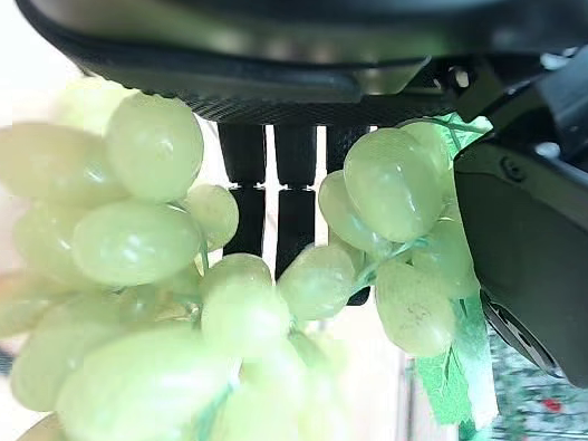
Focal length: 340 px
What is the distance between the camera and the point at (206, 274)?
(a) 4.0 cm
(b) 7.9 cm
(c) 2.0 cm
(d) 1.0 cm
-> b
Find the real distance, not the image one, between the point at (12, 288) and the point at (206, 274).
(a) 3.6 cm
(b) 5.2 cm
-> b
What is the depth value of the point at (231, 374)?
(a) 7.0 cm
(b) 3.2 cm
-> a
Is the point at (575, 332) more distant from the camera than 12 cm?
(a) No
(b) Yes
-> a
